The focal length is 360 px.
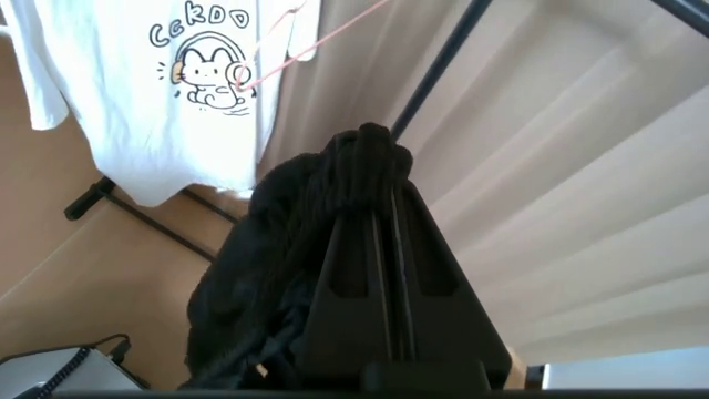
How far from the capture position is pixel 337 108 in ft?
3.070

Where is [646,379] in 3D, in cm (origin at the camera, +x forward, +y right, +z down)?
(100.9, 83.0, 50.9)

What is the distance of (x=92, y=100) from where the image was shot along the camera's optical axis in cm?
60.8

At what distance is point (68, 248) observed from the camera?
1.133 m

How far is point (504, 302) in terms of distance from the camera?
1.227 metres

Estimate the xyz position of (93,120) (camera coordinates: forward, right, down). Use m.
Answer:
(0.640, -0.461, -0.141)

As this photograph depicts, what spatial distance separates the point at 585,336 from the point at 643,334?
0.173m

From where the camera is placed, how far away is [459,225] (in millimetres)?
1047

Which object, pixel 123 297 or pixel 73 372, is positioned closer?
pixel 73 372

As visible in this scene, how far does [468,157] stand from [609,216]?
12.97 inches

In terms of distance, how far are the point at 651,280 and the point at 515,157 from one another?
483 mm

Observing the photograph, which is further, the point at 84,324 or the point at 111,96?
the point at 84,324

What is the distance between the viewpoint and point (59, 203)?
1.190 meters

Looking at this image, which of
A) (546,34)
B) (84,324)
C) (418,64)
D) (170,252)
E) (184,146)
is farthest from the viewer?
(170,252)

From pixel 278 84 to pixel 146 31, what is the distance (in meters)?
0.319

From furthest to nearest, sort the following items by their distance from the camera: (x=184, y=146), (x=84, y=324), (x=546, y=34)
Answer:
1. (x=84, y=324)
2. (x=184, y=146)
3. (x=546, y=34)

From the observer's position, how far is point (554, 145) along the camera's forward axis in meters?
0.720

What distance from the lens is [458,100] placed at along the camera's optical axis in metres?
0.795

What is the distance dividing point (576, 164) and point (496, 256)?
0.413 m

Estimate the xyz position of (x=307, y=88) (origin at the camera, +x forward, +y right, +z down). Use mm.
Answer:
(854, -105, -262)

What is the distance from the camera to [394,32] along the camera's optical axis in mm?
723

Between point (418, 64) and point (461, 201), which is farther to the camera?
point (461, 201)

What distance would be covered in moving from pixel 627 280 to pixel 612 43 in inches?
25.49
